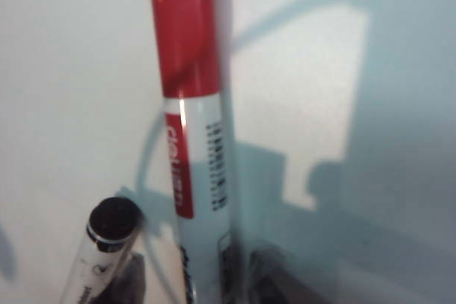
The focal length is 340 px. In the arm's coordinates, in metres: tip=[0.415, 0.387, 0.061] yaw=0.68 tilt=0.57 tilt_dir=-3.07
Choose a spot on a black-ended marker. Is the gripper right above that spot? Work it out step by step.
Black-ended marker: at (114, 221)
Where the gripper would land: (198, 255)
Offset right in the image: about -0.034 m
Offset up in the image: about -0.001 m
Image right, in the arm's axes = (cos(yaw), sin(yaw)) = (cos(0.68), sin(0.68)) = (0.778, 0.629)
Image up, in the arm's axes = (-sin(yaw), cos(yaw)) = (-0.629, 0.778)
Move = offset right * image right + offset up * image up = -0.034 * (0.778, 0.629) + (-0.001) * (-0.629, 0.778) = (-0.026, -0.022) m
Goal = tip + move = (0.415, 0.387) + (-0.026, -0.022) = (0.389, 0.365) m
Distance to move = sqrt((-0.026)^2 + (-0.022)^2) = 0.034 m
Lined up (within 0.02 m)? 0.034 >= 0.02, so no
